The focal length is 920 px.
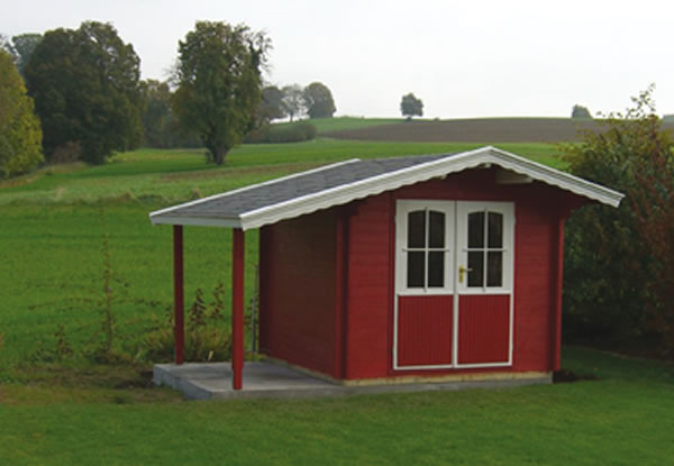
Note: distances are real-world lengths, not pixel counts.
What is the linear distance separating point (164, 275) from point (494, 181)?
12.4m

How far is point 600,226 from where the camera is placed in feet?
46.7

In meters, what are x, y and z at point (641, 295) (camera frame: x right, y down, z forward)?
(4.76, 0.98, 14.33)

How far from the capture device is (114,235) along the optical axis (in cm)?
2820

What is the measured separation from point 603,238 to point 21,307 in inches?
425

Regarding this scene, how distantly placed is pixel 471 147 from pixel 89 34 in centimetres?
3079

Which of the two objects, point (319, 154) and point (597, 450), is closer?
point (597, 450)

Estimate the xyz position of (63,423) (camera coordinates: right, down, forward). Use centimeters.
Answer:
(-253, 177, 850)

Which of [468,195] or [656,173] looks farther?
[656,173]

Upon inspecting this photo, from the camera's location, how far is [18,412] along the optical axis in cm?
900

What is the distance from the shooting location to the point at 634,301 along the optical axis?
47.8ft

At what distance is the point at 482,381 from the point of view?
11148 mm

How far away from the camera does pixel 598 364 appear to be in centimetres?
1345

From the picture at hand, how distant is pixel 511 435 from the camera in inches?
335

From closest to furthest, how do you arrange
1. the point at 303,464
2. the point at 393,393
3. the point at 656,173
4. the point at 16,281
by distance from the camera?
the point at 303,464 → the point at 393,393 → the point at 656,173 → the point at 16,281

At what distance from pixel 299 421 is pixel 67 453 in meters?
2.23

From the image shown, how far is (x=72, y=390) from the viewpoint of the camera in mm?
10750

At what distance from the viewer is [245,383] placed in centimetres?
1043

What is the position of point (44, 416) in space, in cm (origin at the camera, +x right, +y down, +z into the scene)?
(-282, 176, 884)

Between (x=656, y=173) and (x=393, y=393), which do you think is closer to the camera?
(x=393, y=393)

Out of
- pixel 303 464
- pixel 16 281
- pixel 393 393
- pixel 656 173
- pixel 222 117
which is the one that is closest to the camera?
pixel 303 464

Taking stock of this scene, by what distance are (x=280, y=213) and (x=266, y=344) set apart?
3.36 meters

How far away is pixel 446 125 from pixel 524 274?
228 feet
